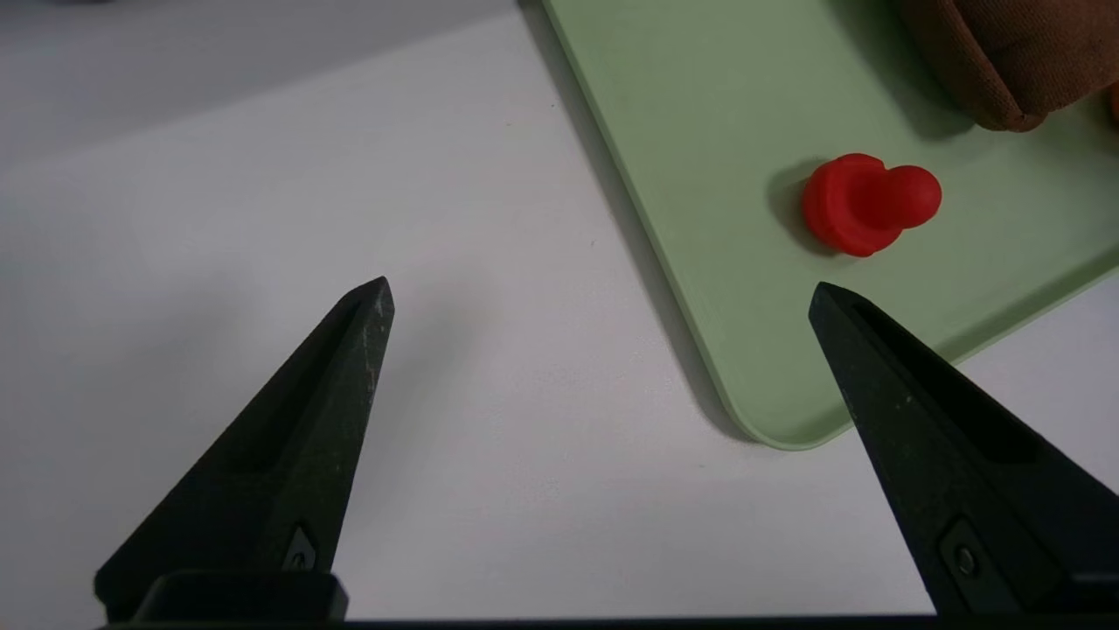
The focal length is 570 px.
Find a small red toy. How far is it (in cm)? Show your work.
Position in the image: (868, 203)
Edges: (857, 256), (880, 160)
Span in pixels = sqrt((880 - 857)^2 + (256 - 160)^2) = 99 px
Physical span ≈ 4.3 cm
Distance = focal length * physical span / span in pixels = 570 * 4.3 / 99 = 24.8 cm
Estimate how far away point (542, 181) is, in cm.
24.0
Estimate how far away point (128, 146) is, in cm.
20.8
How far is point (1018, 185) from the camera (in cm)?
29.1
